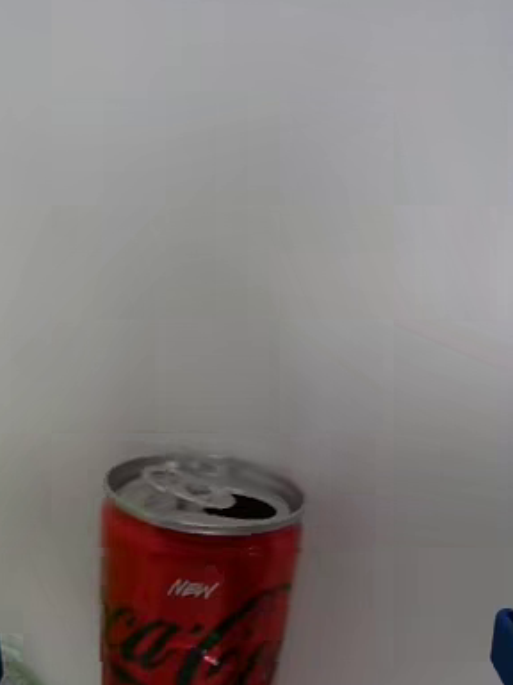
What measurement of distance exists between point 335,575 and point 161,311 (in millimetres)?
93

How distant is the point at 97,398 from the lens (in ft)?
0.71

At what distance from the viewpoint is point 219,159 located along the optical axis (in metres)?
0.20

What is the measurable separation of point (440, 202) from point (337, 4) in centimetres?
5.5

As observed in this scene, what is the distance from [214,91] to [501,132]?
7.5 centimetres

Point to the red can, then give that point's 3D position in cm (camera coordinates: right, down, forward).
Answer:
(196,655), at (-1.4, 7.4, 15.7)

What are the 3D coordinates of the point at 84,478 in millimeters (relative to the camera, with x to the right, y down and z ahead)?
(-55, 44, 221)

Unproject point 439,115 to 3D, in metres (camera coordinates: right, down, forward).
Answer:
(0.045, -0.055, 0.180)

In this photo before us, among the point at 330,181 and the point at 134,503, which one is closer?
the point at 134,503

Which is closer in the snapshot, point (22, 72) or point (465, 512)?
point (465, 512)

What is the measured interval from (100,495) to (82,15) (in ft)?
0.46

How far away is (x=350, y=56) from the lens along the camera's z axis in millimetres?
185

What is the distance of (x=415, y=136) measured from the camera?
0.596 feet

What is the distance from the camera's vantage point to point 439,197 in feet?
0.60

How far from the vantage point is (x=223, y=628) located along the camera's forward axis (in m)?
0.16

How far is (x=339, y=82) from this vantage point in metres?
0.19

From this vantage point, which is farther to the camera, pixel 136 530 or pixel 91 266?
pixel 91 266

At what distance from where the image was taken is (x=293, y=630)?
206 mm
